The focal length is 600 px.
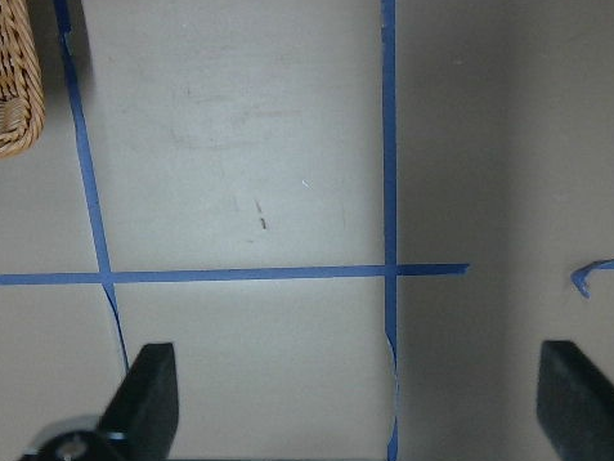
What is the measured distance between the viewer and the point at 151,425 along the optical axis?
11.8 centimetres

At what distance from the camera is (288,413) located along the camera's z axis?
1.744ft

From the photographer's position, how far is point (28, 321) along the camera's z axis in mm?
516

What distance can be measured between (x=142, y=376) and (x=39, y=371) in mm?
463

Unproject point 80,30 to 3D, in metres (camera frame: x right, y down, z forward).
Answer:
(-0.169, -0.149, 0.440)

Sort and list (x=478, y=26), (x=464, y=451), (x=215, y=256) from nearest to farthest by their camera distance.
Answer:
(x=478, y=26) → (x=215, y=256) → (x=464, y=451)

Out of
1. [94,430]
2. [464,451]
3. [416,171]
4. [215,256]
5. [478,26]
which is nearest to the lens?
[94,430]

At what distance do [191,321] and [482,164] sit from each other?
10.63 inches

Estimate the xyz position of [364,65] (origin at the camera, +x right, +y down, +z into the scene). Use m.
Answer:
(0.043, -0.122, 0.435)

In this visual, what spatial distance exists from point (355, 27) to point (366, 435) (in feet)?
1.131

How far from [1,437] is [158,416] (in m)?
0.520

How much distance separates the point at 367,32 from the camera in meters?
0.428

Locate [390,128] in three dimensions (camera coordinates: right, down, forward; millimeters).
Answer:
(63, -77, 448)

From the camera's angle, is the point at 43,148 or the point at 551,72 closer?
the point at 551,72

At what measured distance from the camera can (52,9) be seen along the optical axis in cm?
43.7

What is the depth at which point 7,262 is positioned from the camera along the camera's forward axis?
50.3cm

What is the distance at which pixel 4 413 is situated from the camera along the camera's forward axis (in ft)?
1.792

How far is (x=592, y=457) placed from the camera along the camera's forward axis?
0.373 ft

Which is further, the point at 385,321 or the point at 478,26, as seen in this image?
the point at 385,321

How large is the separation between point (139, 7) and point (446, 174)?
0.853 ft

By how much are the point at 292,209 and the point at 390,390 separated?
0.592 ft

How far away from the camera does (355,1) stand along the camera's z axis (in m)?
0.423

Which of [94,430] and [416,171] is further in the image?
[416,171]
